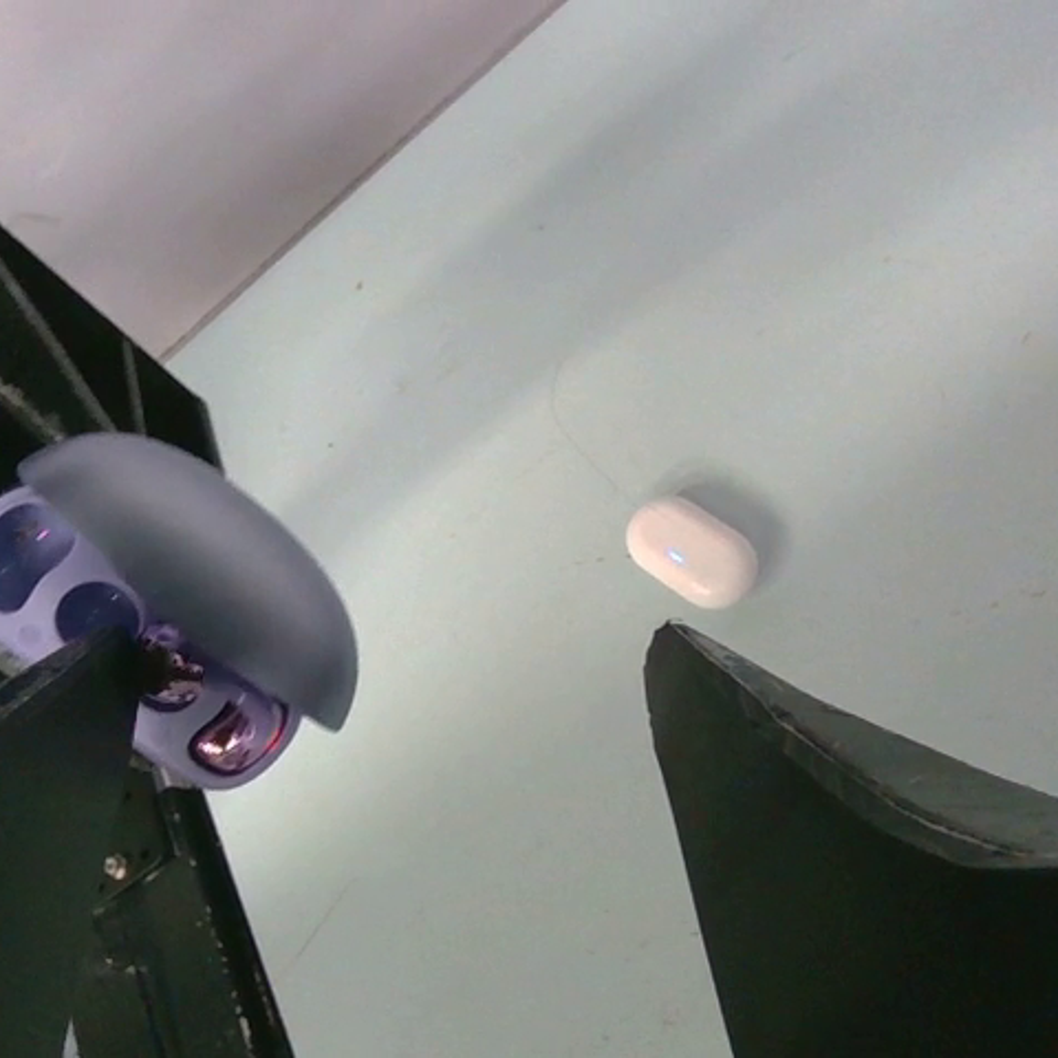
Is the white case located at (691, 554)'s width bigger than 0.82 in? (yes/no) yes
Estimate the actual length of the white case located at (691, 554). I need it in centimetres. 6.6
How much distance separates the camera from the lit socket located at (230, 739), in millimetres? 154
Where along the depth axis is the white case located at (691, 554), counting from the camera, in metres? 0.448
